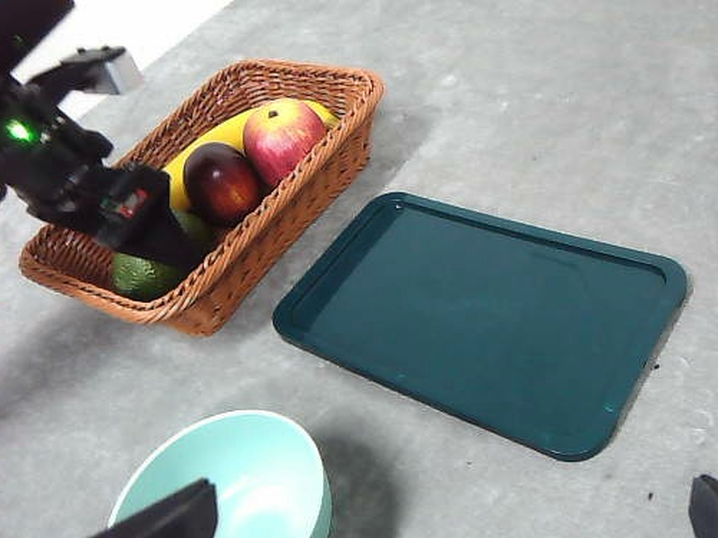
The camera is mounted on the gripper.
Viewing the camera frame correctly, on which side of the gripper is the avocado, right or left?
Left.
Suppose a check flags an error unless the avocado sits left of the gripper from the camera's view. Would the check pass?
Yes.
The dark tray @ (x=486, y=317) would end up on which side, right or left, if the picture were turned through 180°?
Left.
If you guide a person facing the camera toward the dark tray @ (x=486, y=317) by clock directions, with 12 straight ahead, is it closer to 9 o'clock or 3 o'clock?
9 o'clock.
